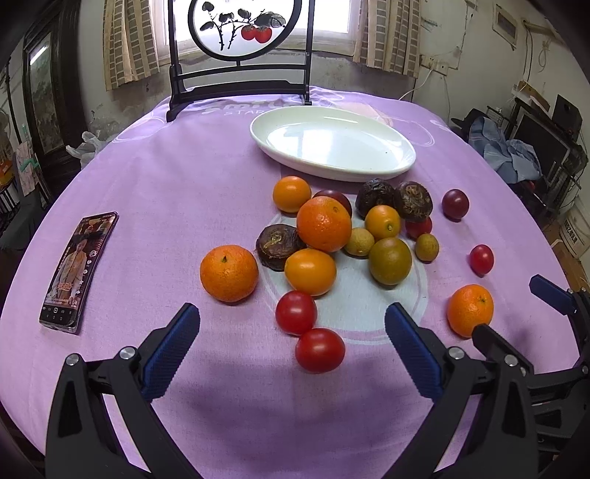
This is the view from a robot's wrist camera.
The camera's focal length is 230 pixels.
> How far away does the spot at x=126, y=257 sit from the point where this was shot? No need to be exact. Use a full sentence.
The image puts the spot at x=126, y=257 at a depth of 19 cm.
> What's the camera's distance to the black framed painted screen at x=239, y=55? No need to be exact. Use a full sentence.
Measured from the camera, the black framed painted screen at x=239, y=55 is 40 cm away.
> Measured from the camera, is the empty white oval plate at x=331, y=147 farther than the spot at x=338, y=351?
Yes.
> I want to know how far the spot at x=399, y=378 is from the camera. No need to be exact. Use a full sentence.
The range from the camera to the spot at x=399, y=378 is 13 cm.
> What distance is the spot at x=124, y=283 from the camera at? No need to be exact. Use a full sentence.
In this image, the depth of the spot at x=124, y=283 is roughly 17 cm.
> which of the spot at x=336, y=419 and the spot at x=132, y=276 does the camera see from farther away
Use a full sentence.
As for the spot at x=336, y=419 and the spot at x=132, y=276, the farther away is the spot at x=132, y=276.
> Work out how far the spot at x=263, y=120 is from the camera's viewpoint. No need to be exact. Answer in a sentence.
The distance between the camera and the spot at x=263, y=120 comes out to 34 cm.
